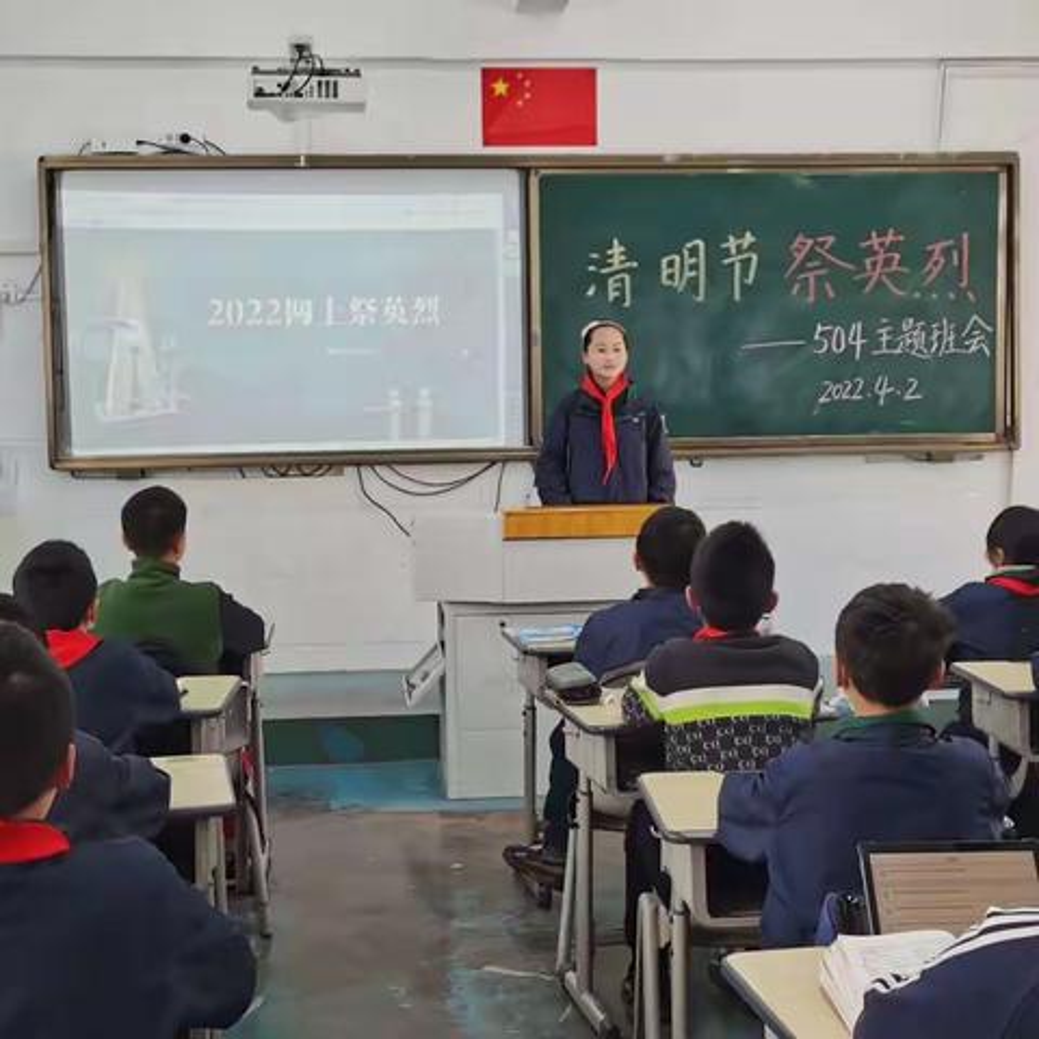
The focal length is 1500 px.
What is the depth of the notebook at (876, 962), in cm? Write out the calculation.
Opposite edges: (845, 1028), (953, 934)
True size ≈ 15.3 cm
Apparent size = √((953 - 845)² + (1028 - 934)²) = 143 px
Distance = focal length · true size / apparent size = 1500 · 15.3 / 143 = 160.5 cm
